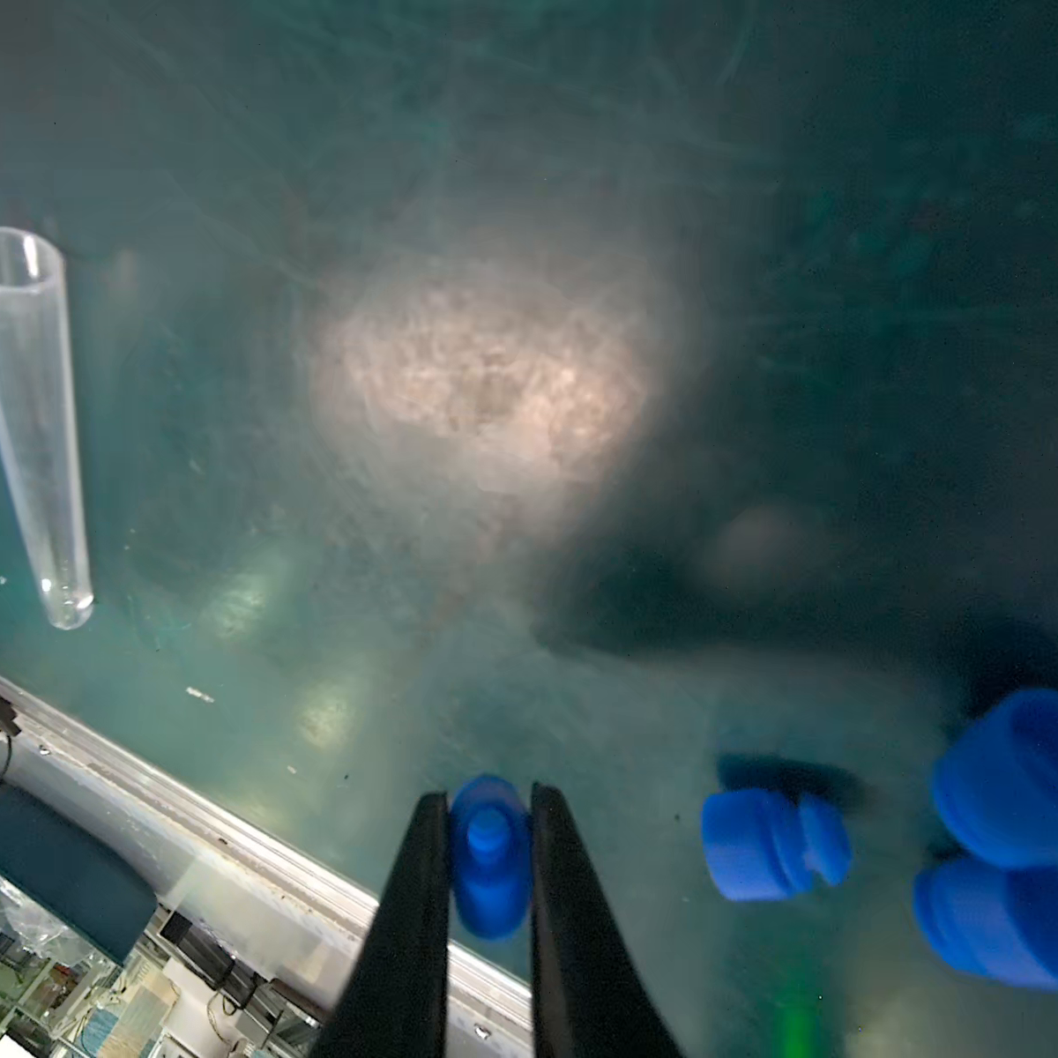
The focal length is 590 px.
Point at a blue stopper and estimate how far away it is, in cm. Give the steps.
Pixel: (486, 817)
Endpoints: (451, 858), (530, 856)
Size in pixels = √((530 − 451)² + (858 − 856)²) = 79 px
Actual size ≈ 1.1 cm
Distance = focal length × actual size ÷ size in pixels = 590 × 1.1 ÷ 79 = 8.2 cm
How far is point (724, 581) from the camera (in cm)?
9.1
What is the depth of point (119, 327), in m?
0.120
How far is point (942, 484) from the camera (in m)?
0.069
